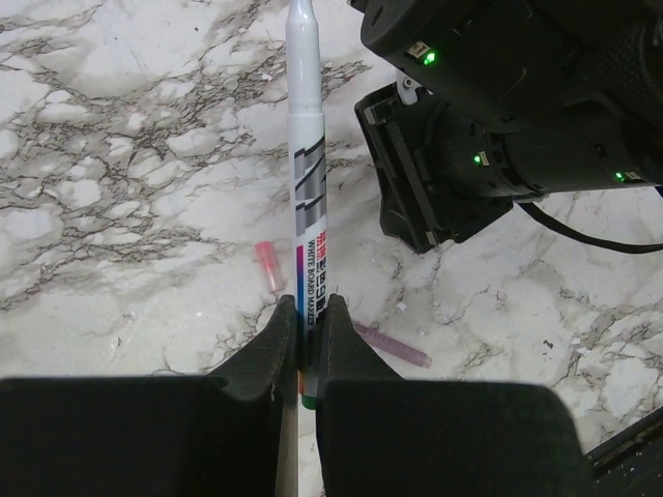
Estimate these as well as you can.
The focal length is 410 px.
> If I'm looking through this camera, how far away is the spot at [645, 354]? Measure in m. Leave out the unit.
0.35
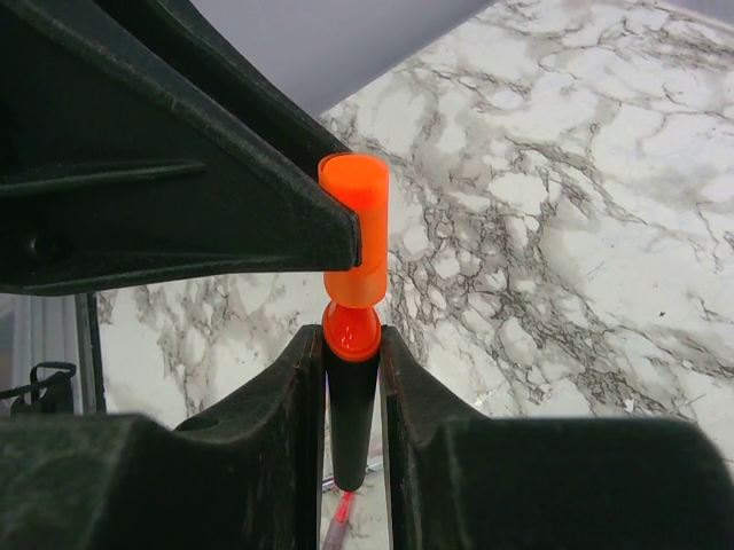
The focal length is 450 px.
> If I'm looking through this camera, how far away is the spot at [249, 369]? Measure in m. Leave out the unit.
0.41
